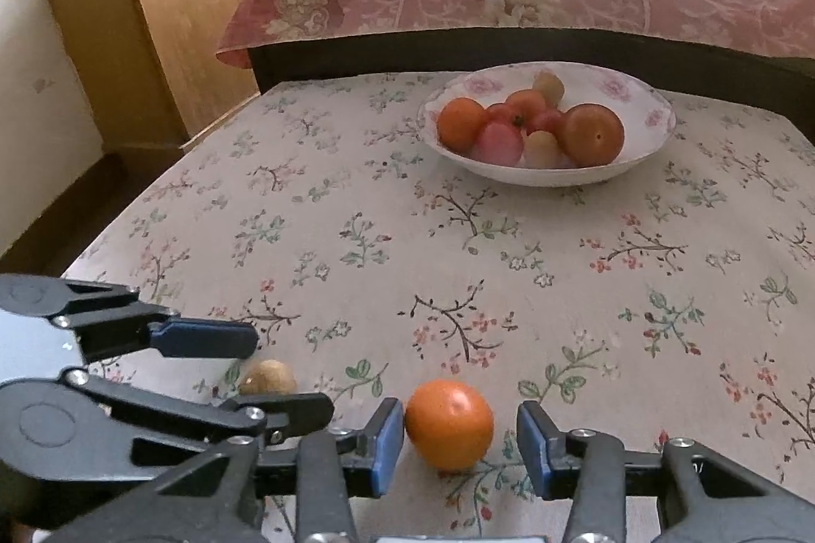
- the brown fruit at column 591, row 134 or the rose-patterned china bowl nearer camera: the brown fruit
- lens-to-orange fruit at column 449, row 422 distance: 13.4 centimeters
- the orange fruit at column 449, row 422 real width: 2.7 centimeters
